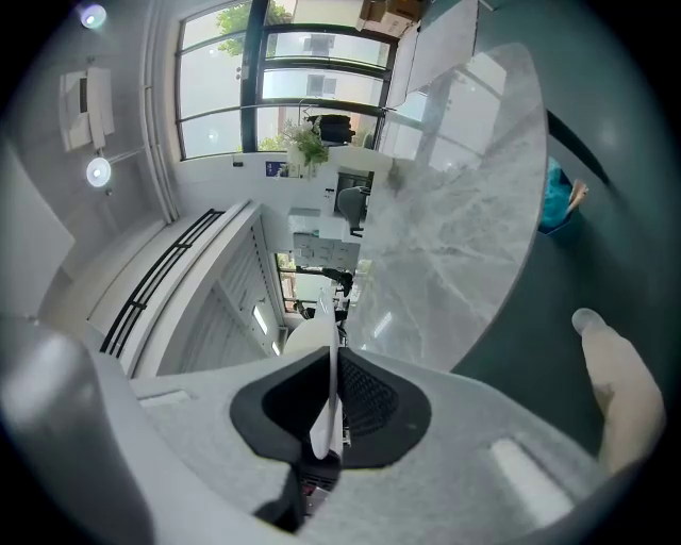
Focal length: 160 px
- front-most of point (x=234, y=144), the table at (x=458, y=245): the table at (x=458, y=245)
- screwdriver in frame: 0
